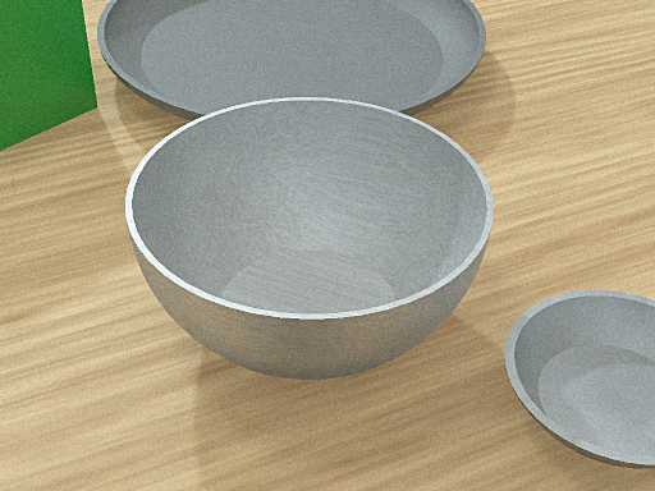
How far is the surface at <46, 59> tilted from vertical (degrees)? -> 0 degrees.
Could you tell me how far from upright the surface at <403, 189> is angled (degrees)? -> 24 degrees.
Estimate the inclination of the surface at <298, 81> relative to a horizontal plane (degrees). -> 0 degrees.
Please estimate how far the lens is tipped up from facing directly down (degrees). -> 50 degrees.
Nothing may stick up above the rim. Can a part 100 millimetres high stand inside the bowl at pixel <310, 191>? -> No.
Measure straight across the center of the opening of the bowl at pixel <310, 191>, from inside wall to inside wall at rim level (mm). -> 104 millimetres.
